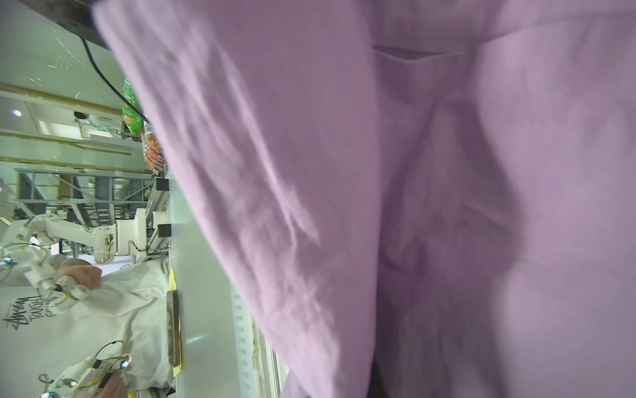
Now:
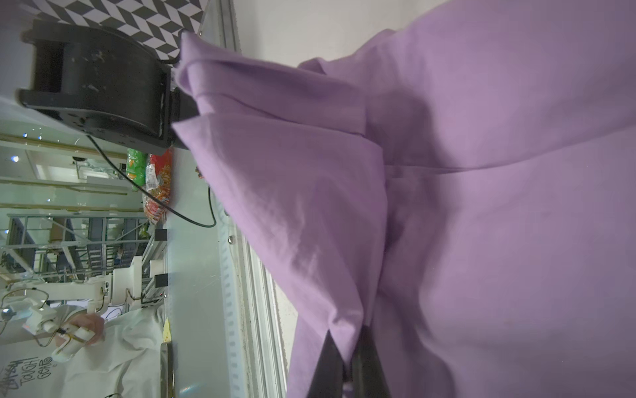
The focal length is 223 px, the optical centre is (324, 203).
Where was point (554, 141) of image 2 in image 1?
out of view
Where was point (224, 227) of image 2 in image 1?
hidden
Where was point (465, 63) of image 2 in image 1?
out of view
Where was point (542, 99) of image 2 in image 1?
out of view
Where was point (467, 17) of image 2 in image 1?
out of view
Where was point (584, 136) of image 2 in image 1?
out of view
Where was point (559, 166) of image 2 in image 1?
out of view
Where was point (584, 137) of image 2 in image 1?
out of view
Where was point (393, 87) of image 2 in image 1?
out of view
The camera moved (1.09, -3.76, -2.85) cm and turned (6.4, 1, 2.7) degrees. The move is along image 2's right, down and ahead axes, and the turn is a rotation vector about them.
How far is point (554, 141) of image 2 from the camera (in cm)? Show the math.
Match in image 1: out of view, so can't triangulate
Depth by eye: about 6.3 cm
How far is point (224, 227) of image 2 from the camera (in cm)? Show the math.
Match in image 1: hidden, so can't triangulate
Depth by eye: about 32.0 cm
